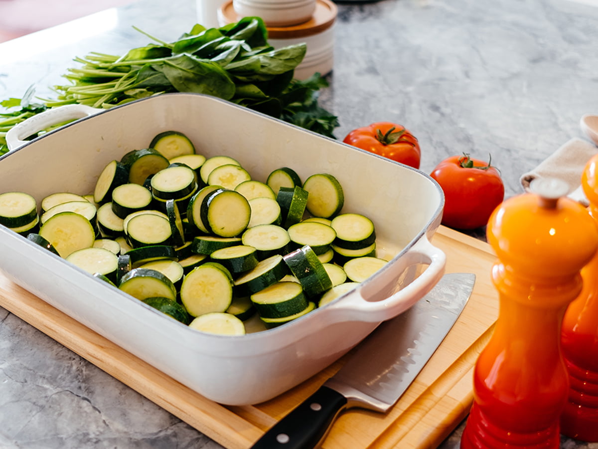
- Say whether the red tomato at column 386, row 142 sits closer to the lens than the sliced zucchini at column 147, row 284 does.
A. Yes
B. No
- B. No
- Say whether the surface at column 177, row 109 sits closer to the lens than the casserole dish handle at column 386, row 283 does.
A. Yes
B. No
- B. No
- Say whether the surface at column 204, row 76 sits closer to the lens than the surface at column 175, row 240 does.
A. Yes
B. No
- B. No
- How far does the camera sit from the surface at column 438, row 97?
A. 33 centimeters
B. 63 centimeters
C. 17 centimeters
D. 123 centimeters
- D. 123 centimeters
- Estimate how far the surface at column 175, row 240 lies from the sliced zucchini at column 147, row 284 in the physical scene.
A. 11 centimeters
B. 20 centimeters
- A. 11 centimeters
